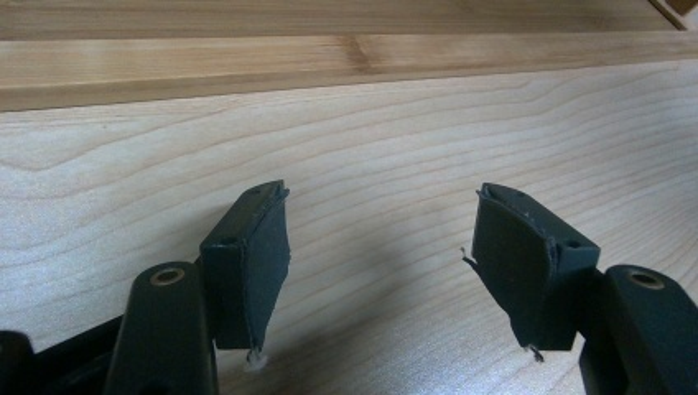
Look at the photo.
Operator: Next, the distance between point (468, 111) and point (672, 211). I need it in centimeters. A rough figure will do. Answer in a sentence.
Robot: The distance of point (468, 111) from point (672, 211) is about 11 cm.
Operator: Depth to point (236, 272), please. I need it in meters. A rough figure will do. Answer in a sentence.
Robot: From the viewpoint of this photo, point (236, 272) is 0.07 m away.
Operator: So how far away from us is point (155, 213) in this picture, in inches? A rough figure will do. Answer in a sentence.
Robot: The range from the camera to point (155, 213) is 4 in.
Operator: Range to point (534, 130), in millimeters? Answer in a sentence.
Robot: In this image, the depth of point (534, 130) is roughly 178 mm.
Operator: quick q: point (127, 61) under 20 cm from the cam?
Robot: Yes
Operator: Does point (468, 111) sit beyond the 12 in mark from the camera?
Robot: No
